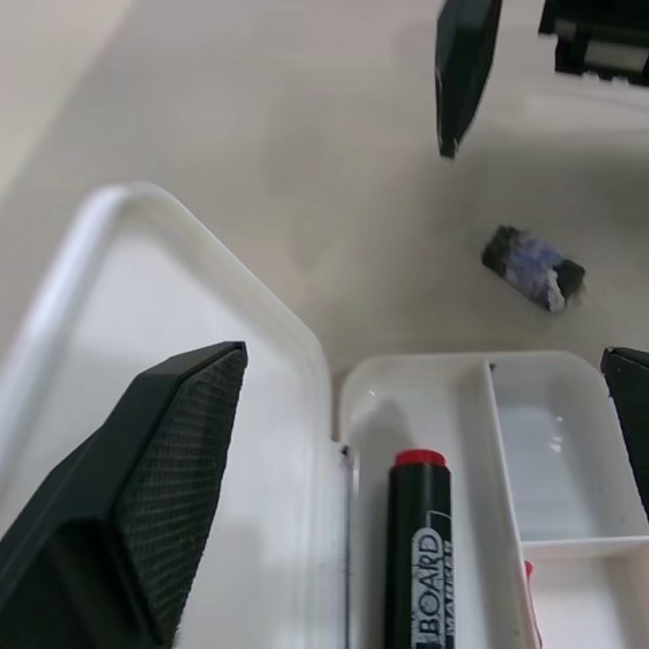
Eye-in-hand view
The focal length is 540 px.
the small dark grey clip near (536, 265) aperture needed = 2.2 cm
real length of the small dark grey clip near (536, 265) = 4.0 cm
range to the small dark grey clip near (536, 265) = 20.7 cm
